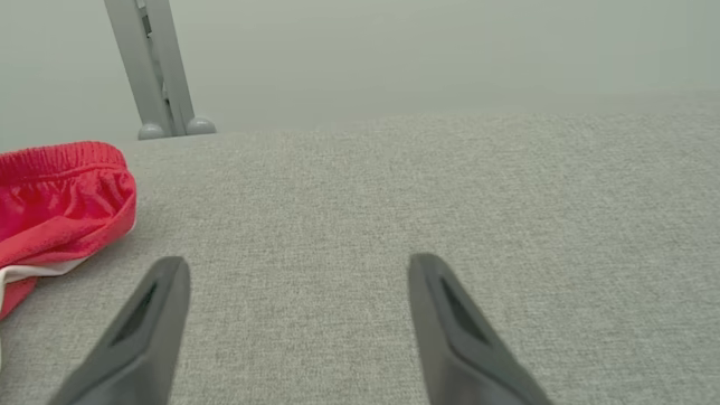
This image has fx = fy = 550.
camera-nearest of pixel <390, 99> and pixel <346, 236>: Pixel <346, 236>.
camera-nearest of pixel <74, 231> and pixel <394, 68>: Pixel <74, 231>.
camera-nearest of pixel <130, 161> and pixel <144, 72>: Pixel <130, 161>.
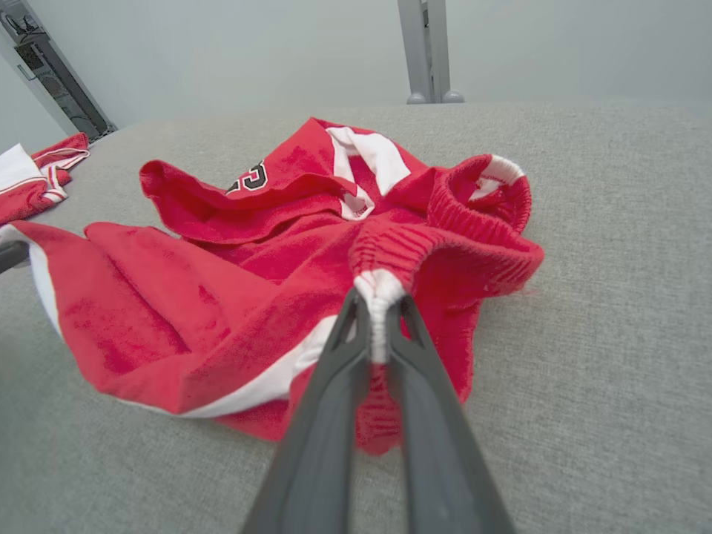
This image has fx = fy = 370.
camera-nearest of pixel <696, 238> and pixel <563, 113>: Pixel <696, 238>.
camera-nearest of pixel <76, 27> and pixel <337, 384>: Pixel <337, 384>.
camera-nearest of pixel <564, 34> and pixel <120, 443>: Pixel <120, 443>.
